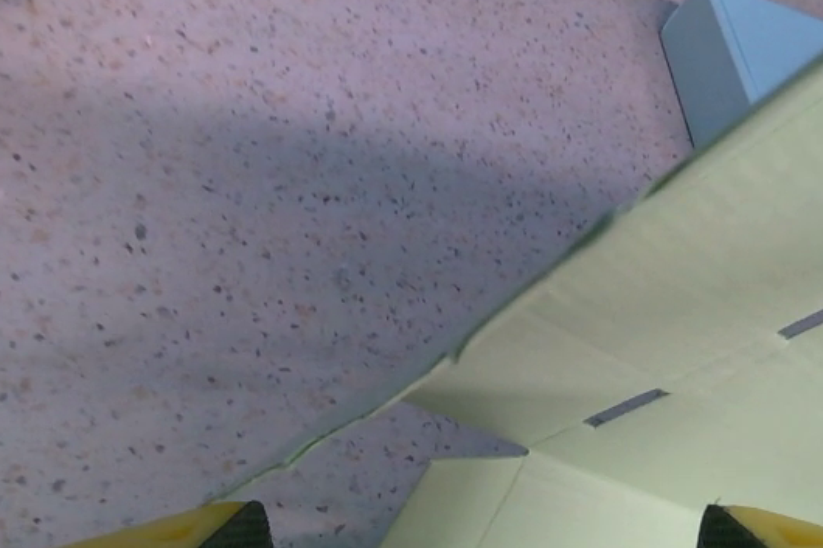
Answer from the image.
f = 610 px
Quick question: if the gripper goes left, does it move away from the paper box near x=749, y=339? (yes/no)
Yes.
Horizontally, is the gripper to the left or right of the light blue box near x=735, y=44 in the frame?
Left.
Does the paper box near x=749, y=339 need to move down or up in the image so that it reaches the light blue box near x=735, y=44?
Up.
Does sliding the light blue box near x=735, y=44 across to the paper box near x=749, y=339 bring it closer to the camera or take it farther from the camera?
Closer.
